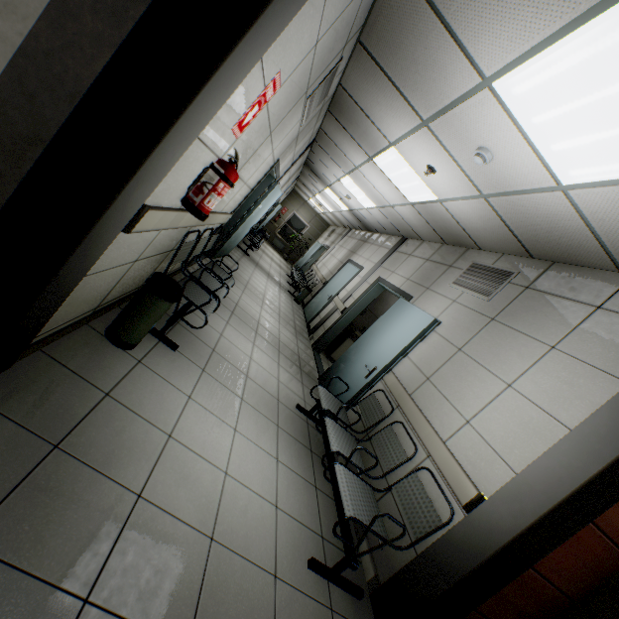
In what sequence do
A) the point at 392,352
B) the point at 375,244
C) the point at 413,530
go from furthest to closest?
1. the point at 375,244
2. the point at 392,352
3. the point at 413,530

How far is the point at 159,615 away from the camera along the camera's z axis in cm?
141

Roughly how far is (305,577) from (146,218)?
2498mm

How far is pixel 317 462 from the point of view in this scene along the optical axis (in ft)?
11.4

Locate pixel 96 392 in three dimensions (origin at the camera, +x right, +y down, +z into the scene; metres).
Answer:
(-1.38, 0.53, 2.04)

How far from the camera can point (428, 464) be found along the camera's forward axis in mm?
2918

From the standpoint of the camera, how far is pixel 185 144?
1.47 metres

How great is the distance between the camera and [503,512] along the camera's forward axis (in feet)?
7.18

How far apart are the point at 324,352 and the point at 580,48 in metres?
6.71

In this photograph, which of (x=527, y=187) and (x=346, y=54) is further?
(x=346, y=54)

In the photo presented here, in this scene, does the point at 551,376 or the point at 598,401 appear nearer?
the point at 598,401

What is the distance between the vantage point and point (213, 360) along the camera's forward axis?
11.4 ft

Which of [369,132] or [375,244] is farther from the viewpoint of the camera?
[375,244]

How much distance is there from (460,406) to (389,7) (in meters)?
3.38

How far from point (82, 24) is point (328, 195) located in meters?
10.3

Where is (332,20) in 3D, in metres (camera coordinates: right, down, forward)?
(0.15, -1.82, 1.99)

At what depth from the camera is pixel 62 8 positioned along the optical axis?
1.14 meters

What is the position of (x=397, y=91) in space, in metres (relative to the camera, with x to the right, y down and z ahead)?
(0.86, -2.15, 3.12)

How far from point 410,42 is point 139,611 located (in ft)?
12.7

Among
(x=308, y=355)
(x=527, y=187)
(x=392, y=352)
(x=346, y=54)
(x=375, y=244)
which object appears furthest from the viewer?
(x=375, y=244)

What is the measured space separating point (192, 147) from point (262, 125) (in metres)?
1.03

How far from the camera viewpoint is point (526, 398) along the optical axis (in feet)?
8.68

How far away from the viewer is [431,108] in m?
2.93
